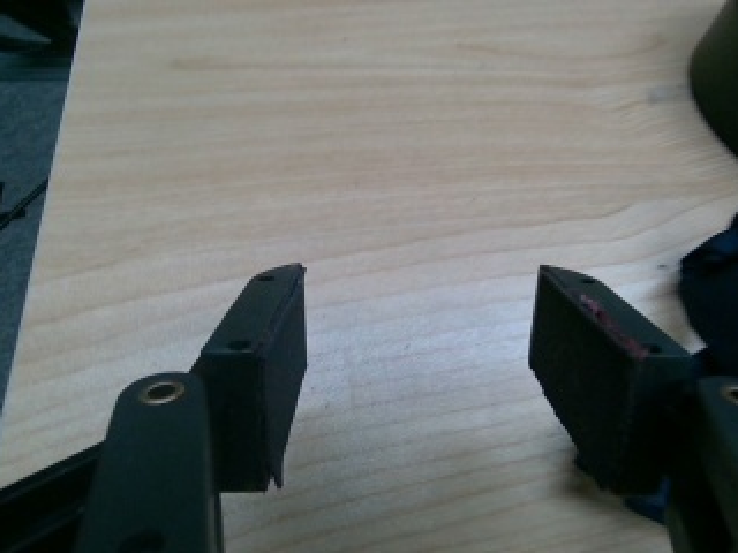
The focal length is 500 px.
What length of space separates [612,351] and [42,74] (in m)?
1.466

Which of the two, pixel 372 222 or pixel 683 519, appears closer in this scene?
pixel 683 519

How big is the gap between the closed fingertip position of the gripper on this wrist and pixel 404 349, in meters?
0.025

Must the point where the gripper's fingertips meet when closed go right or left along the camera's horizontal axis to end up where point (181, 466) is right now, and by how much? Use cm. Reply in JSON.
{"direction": "left", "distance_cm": 3.1}

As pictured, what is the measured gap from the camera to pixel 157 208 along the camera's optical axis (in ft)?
0.512

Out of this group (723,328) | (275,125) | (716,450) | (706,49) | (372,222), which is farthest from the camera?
(706,49)

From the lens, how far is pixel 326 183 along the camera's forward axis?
0.546 feet

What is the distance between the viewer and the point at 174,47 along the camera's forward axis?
201 mm

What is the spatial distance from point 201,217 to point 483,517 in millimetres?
115

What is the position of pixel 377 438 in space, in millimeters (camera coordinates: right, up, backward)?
(2, -40, -122)

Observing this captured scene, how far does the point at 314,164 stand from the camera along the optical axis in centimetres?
17.1

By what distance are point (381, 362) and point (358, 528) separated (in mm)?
40

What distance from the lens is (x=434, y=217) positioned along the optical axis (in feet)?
0.528

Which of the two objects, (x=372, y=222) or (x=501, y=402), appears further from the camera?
(x=372, y=222)

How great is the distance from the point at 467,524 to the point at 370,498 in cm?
2.3

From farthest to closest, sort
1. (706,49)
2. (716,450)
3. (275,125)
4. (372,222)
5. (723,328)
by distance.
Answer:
(706,49) > (275,125) > (372,222) > (723,328) > (716,450)

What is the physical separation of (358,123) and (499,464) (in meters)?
0.124

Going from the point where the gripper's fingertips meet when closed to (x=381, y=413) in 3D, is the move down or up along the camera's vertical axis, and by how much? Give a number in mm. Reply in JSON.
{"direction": "down", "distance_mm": 27}

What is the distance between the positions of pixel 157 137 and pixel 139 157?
11 millimetres

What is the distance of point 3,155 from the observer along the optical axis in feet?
3.450

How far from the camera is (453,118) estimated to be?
0.616ft

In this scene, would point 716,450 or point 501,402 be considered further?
point 501,402

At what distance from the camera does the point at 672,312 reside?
147 millimetres

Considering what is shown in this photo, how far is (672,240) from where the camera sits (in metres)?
0.162

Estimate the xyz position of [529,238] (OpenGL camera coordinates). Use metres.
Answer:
(0.051, 0.012, -0.159)

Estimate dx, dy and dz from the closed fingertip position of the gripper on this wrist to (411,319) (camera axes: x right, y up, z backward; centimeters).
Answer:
(0.2, -0.4, -2.7)

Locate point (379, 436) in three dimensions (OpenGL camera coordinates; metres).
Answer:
(0.003, -0.039, -0.122)
